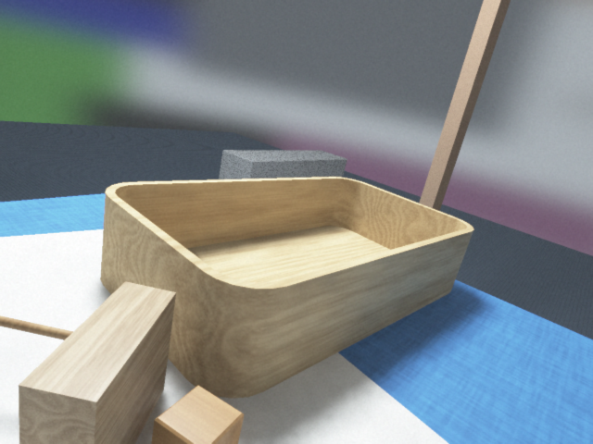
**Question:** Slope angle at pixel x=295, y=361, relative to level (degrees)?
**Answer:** 90 degrees

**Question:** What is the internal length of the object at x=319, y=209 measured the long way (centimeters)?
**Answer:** 32.0 cm

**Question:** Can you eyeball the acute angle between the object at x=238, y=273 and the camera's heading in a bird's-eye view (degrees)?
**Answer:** 41 degrees

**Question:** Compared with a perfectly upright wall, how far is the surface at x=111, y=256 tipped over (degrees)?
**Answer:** 0 degrees

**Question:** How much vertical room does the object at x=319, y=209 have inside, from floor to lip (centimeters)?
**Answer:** 6.7 cm

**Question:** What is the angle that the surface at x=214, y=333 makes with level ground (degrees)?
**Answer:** 90 degrees

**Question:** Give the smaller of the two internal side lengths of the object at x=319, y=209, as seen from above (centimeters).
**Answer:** 17.4 cm

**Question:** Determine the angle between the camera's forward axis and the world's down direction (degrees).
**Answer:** 71 degrees

